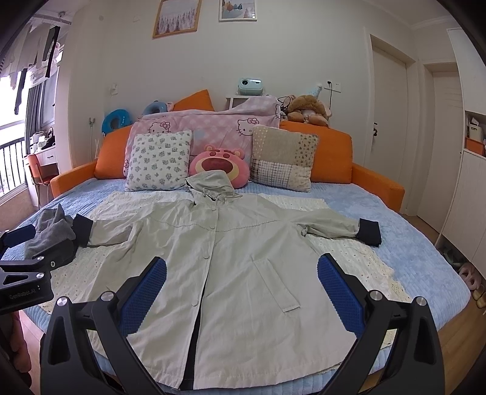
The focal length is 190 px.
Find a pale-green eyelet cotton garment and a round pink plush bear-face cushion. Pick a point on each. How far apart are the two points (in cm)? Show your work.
Pale-green eyelet cotton garment: pixel (240, 258), depth: about 48.4 cm
Round pink plush bear-face cushion: pixel (228, 161), depth: about 104.7 cm
Offset in the image plane: about 39.0 cm
Depth offset = 104.7 - 48.4 = 56.3 cm
Straight-line distance = sqrt(offset in the image plane^2 + depth offset^2) = sqrt(39.0^2 + 56.3^2) = 68.5 cm
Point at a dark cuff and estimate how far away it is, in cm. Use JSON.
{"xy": [368, 233], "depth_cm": 55.6}
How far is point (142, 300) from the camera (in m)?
0.075
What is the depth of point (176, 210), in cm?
68.8
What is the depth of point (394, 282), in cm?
35.4
